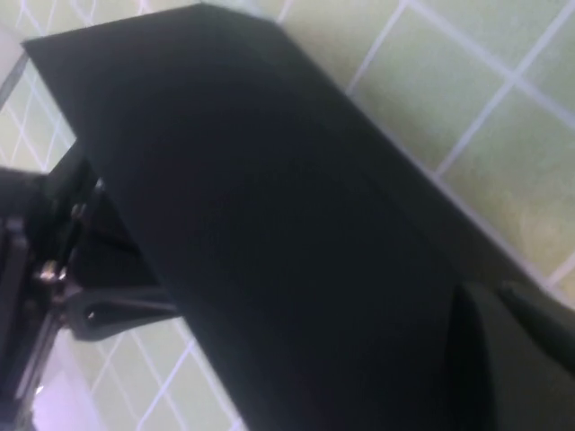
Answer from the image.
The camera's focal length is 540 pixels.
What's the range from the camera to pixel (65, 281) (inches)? 8
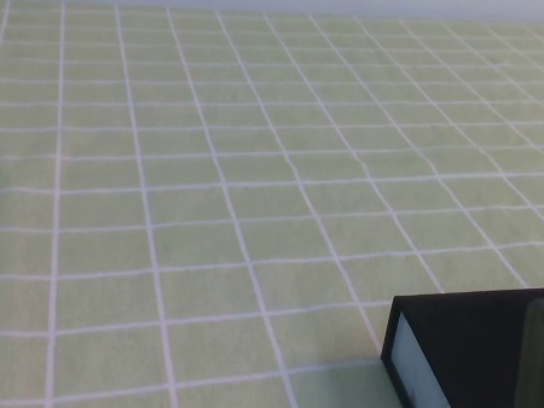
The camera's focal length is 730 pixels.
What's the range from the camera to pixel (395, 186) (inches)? 18
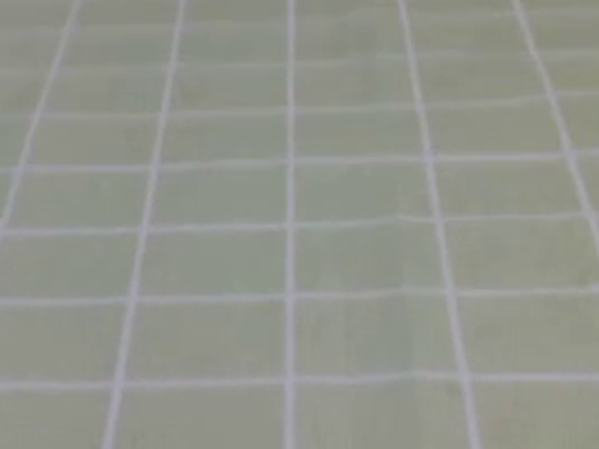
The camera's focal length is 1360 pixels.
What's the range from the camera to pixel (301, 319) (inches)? 17
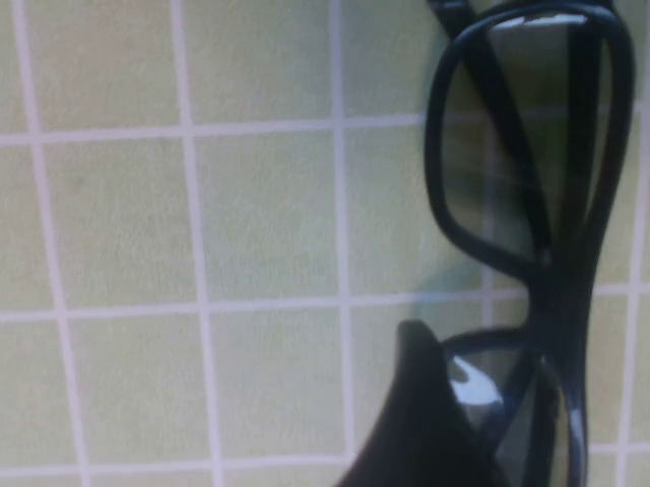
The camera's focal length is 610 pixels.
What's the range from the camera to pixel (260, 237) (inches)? 7
